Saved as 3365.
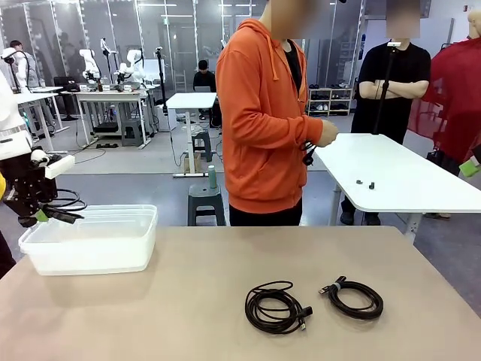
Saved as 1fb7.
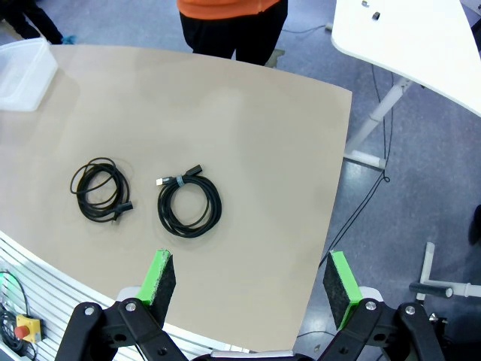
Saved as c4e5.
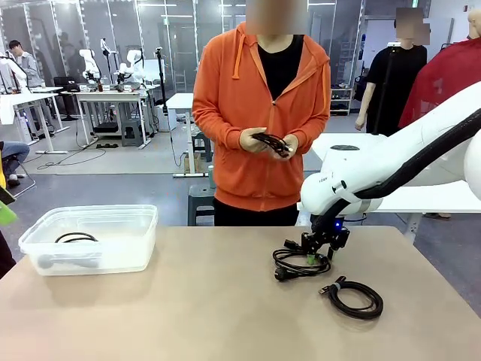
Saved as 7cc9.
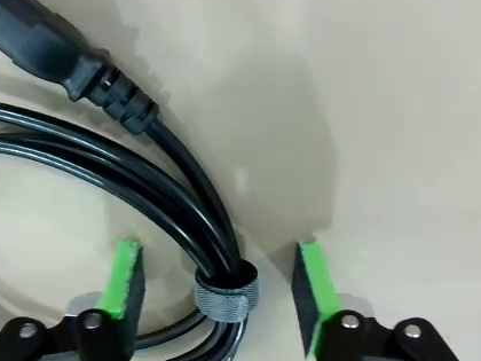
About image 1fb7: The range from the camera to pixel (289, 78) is 597 millimetres.
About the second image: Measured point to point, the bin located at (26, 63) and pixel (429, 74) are 1280 millimetres apart.
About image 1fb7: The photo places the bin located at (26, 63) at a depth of 639 millimetres.
